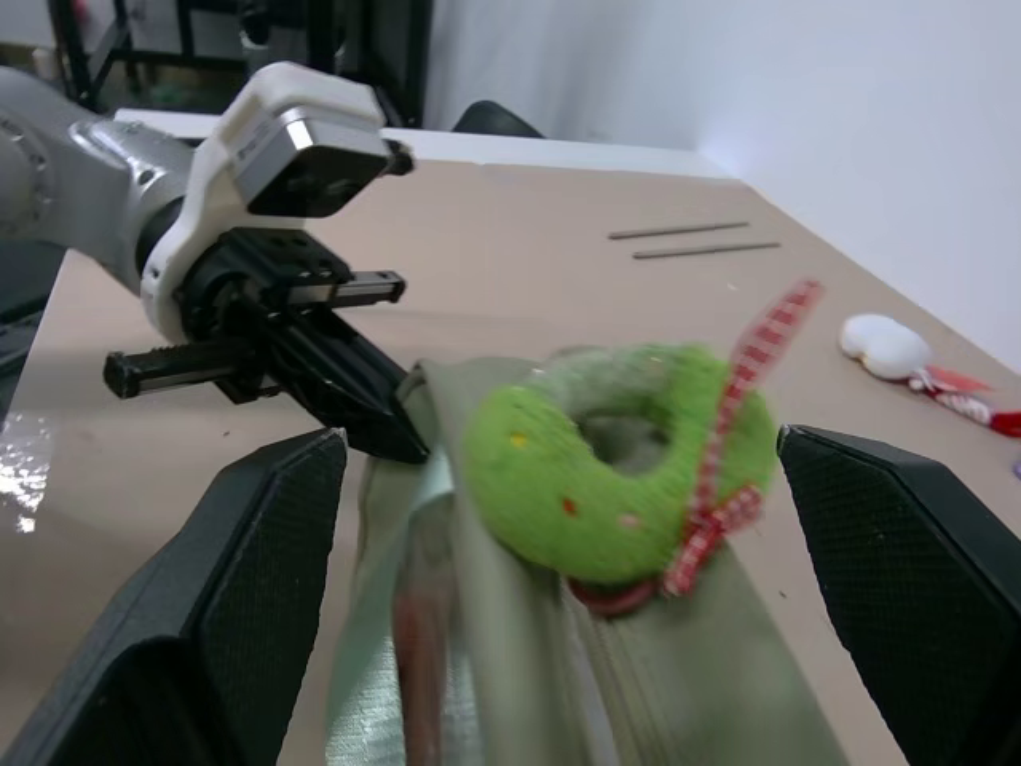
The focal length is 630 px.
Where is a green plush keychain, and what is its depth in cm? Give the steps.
Position in the image: (600, 522)
Opposite edges: (631, 346), (698, 566)
Span in pixels = √((698 - 631)² + (566 - 346)²) = 230 px
Actual span ≈ 4.5 cm
Distance from the camera = focal length × actual span / span in pixels = 630 × 4.5 / 230 = 12.3 cm
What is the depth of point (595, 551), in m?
0.118
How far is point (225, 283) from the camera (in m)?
0.208
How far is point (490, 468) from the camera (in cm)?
12.5
